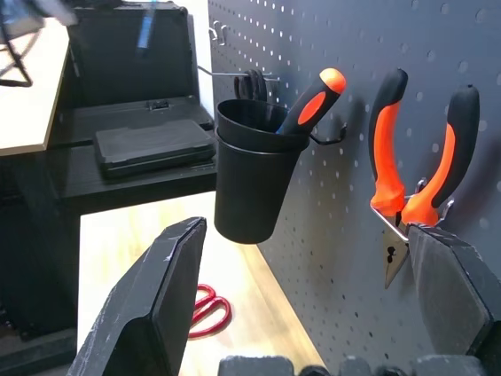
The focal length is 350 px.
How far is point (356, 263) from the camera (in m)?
0.340
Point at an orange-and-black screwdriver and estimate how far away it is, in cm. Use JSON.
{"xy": [316, 101], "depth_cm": 26.9}
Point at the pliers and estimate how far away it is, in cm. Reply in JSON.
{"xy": [399, 213], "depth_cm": 22.7}
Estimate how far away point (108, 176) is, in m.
0.981
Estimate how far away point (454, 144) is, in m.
0.176
